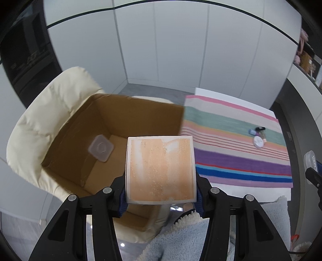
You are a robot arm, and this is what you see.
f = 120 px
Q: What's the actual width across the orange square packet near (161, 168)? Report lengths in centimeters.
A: 5.1cm
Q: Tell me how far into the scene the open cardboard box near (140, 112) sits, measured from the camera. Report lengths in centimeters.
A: 35.2cm
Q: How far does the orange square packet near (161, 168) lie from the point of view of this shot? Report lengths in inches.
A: 3.4in
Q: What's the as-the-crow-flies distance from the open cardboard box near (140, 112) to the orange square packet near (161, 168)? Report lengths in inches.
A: 11.3in
